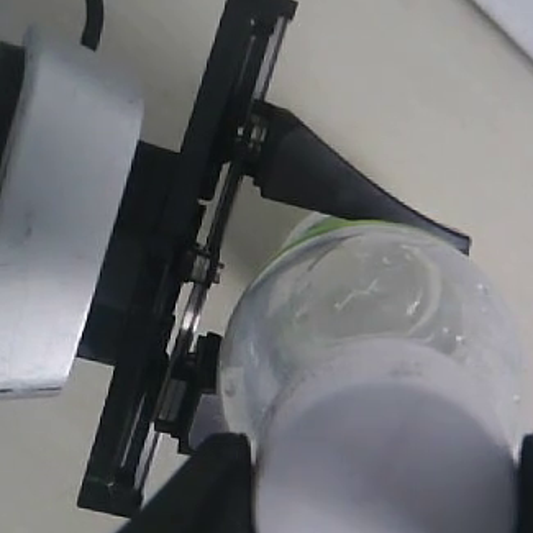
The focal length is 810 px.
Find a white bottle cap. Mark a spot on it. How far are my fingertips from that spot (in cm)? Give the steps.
Where the fingertips would meet: pixel (389, 495), depth ≈ 12.0 cm
White bottle cap: pixel (371, 440), depth ≈ 10.8 cm
Forward = object depth - fingertip depth = 10.8 - 12.0 = -1.2 cm
Right of the fingertips ≈ -0.3 cm
Down from the fingertips ≈ -1.1 cm
Straight-line distance = √(forward² + right² + down²) = √((-1.2)² + (-0.3)² + (-1.1)²) = 1.7 cm
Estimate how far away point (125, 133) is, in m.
0.161
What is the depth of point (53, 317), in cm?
16.3
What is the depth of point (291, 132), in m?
0.228
